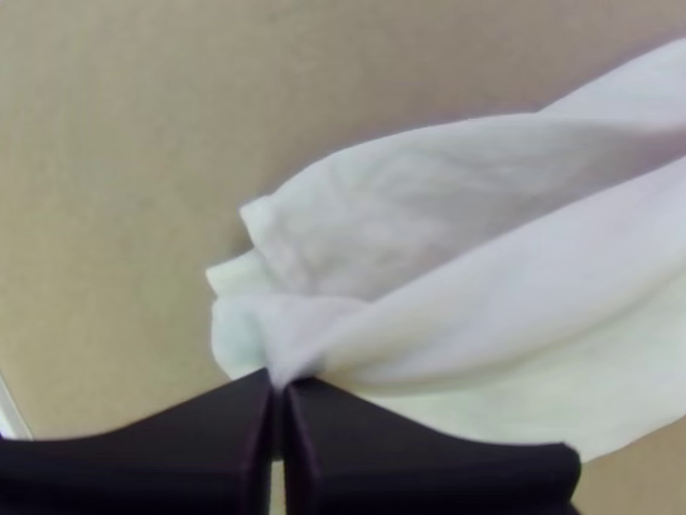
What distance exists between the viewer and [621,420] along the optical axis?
177 millimetres

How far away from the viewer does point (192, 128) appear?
0.19 meters

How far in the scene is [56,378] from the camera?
0.718ft

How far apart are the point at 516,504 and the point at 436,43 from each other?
0.19 m

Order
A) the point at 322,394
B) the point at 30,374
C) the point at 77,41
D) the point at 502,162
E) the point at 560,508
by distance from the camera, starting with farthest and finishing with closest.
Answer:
the point at 30,374 → the point at 77,41 → the point at 502,162 → the point at 322,394 → the point at 560,508

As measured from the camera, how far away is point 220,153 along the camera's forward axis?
193 mm

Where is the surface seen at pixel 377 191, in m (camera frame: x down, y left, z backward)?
(-0.026, -0.014, -0.169)

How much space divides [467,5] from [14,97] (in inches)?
10.30

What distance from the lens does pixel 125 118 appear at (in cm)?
19.5

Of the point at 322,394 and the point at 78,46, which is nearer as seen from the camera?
the point at 322,394

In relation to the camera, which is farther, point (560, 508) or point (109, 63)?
point (109, 63)

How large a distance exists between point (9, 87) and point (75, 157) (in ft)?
0.27

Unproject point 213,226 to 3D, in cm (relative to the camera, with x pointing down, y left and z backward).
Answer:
(-1.5, 6.0, -19.7)

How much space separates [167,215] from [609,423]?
245mm

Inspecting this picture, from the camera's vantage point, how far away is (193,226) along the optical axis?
198 mm

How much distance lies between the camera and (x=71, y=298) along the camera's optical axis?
0.21m

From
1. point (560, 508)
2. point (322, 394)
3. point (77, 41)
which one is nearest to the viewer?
point (560, 508)

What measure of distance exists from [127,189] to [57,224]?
0.176 feet

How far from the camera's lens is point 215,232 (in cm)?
19.8

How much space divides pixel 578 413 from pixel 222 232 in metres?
0.19

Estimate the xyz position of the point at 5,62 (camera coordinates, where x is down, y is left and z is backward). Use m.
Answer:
(-0.130, 0.211, -0.197)

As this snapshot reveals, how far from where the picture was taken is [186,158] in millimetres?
194
